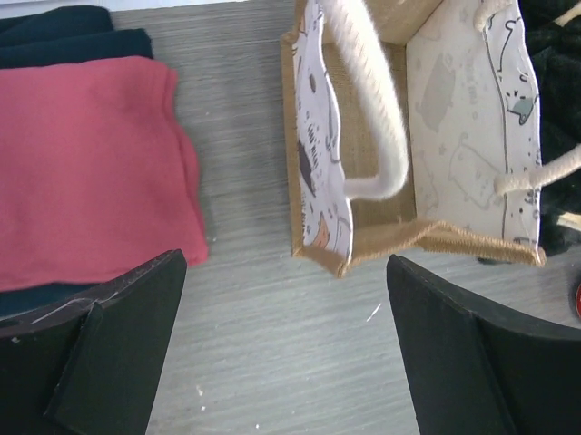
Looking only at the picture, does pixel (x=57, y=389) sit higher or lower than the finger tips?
Lower.
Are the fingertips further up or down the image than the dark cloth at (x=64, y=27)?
Down.
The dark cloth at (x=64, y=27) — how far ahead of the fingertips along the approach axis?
232 mm forward.
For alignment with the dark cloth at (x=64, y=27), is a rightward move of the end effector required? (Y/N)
N
